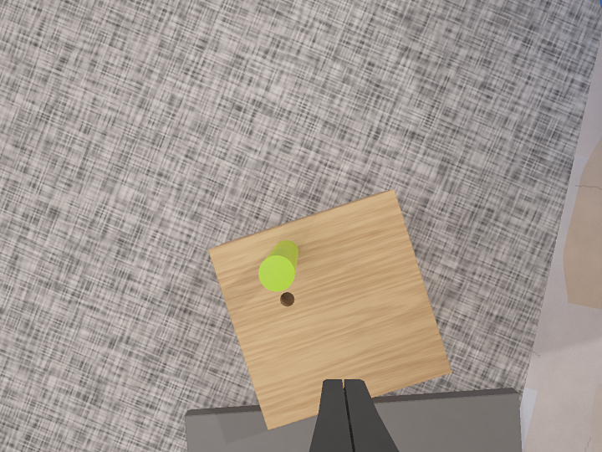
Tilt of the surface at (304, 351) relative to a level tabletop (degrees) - 0°
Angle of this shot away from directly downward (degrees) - 3°
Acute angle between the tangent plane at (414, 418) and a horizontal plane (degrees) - 0°
